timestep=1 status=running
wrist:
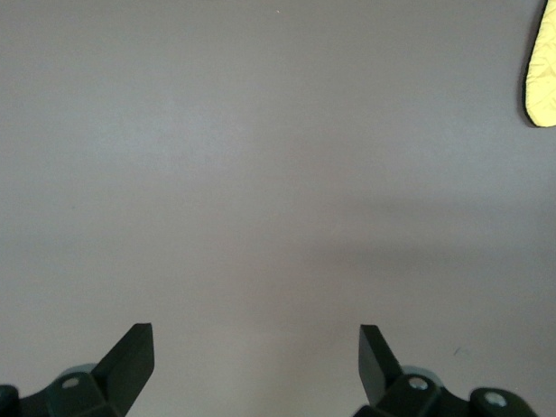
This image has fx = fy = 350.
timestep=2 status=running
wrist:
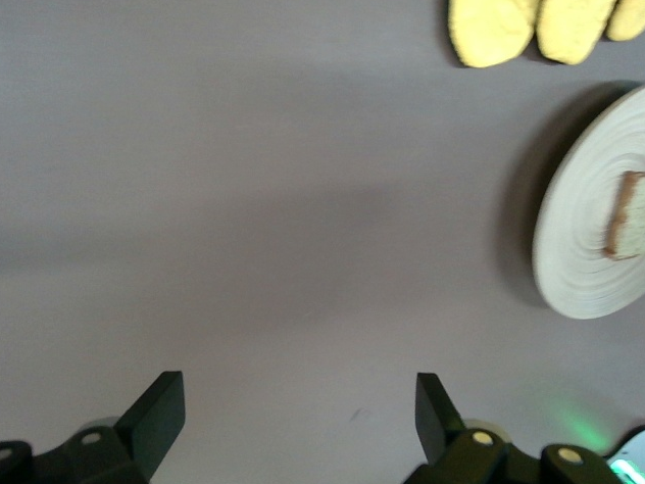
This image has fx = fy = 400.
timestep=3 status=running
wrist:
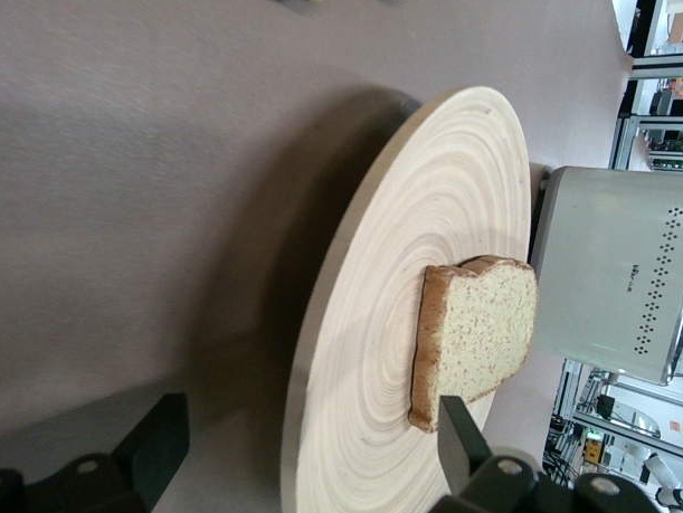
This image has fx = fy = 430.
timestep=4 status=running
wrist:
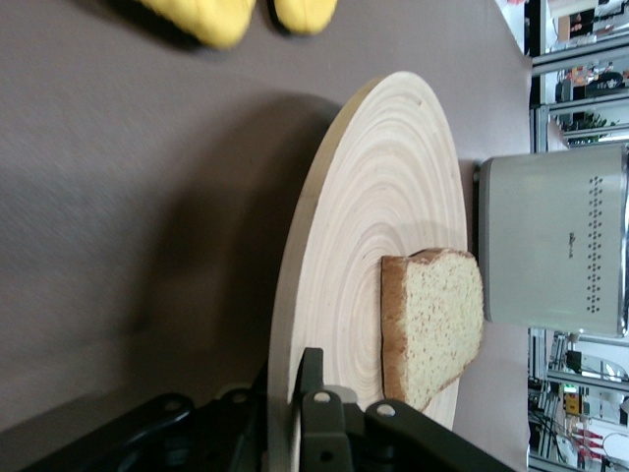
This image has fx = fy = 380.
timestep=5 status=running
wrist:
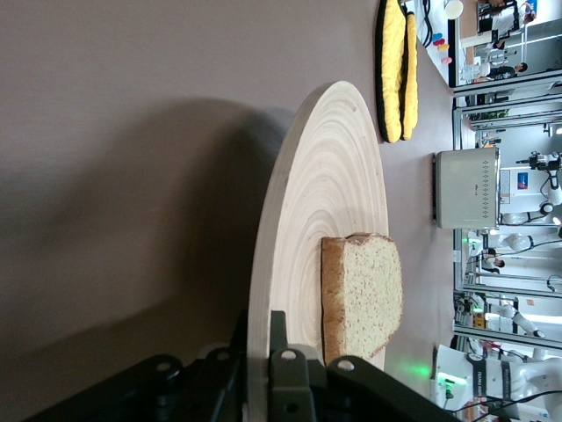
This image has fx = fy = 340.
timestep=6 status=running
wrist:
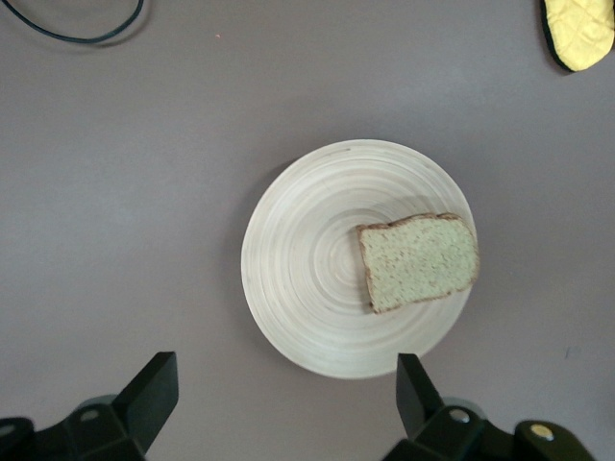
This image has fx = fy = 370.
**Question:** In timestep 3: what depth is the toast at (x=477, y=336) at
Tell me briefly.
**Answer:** The toast at (x=477, y=336) sits about 12.6 inches away.

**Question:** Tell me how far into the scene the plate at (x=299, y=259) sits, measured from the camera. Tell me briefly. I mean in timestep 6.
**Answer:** Looks like 18.4 inches.

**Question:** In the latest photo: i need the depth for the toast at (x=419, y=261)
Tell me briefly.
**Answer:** I'd estimate 18.7 inches.

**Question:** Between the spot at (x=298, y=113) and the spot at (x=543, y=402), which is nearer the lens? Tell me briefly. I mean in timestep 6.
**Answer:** The spot at (x=298, y=113).

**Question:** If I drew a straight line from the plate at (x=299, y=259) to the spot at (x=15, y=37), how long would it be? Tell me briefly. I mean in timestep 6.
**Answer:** Around 15.3 inches.

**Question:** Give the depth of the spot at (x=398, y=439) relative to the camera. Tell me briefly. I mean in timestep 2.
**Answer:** Depth: 21.8 inches.

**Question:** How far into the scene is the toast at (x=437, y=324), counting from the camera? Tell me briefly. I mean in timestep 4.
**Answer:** It's about 11.4 inches away.

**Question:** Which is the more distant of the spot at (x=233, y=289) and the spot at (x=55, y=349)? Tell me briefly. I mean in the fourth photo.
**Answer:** The spot at (x=233, y=289), it's more distant.

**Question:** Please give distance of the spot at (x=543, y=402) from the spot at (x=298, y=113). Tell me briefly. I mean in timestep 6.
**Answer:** Somewhere around 23.3 inches.

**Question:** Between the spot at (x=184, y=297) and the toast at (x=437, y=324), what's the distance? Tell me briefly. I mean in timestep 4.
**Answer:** Around 8.0 inches, point to point.

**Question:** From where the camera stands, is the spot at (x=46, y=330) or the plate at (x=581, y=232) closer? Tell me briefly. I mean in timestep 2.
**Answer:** The spot at (x=46, y=330) is closer to the camera.

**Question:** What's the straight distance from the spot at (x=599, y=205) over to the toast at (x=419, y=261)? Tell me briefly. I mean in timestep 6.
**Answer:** Looks like 12.6 inches.

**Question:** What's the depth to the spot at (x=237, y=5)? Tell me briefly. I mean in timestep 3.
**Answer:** The spot at (x=237, y=5) sits about 5.8 inches away.

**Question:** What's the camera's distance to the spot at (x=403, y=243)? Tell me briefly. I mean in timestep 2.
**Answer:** Roughly 16.8 inches.

